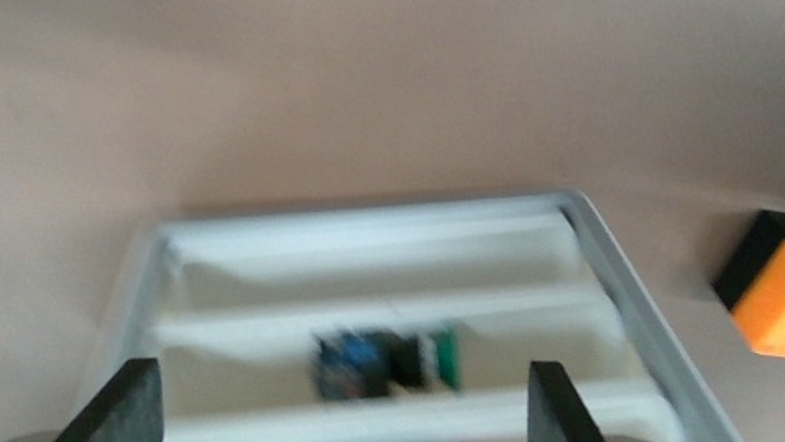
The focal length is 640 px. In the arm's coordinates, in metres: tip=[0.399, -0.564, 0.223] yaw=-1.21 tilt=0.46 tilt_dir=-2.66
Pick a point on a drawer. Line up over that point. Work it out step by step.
Drawer: pixel (380, 429)
Going straight down, the gripper lands at: (338, 55)
Gap right in the picture ≈ 0.011 m
Gap up in the picture ≈ -0.122 m
Picture right, in the arm's axes = (cos(yaw), sin(yaw)) = (cos(-1.21), sin(-1.21)) = (0.353, -0.936)
Picture up, in the arm's axes = (-sin(yaw), cos(yaw)) = (0.936, 0.353)
Move = gap right × picture right + gap up × picture up = 0.011 × (0.353, -0.936) + (-0.122) × (0.936, 0.353) = (-0.110, -0.053) m
Target = tip + move = (0.399, -0.564) + (-0.110, -0.053) = (0.289, -0.617) m
Length of the move = √((-0.110)² + (-0.053)²) = 0.122 m
Lined up before the move (within 0.02 m)? 0.122 ≥ 0.02, so no
